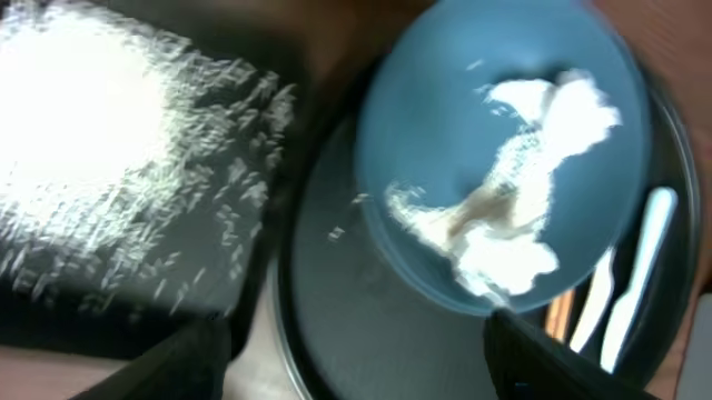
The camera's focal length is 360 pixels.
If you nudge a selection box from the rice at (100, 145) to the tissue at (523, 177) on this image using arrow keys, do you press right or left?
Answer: Right
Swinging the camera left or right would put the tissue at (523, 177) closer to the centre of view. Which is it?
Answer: Right
